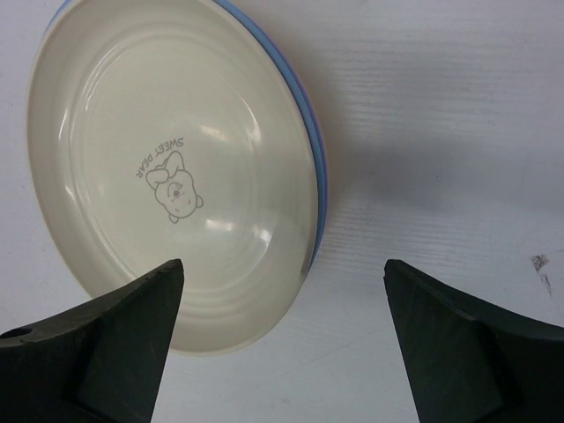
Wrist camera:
- farther target (point column 235, row 215, point column 514, row 349): point column 235, row 215
- point column 467, row 198 depth from viewpoint: 186 millimeters
- deeper of point column 90, row 155 and point column 545, row 216: point column 90, row 155
- point column 108, row 43 observed depth: 194 millimeters
- camera range to point column 131, row 307: 100 millimeters
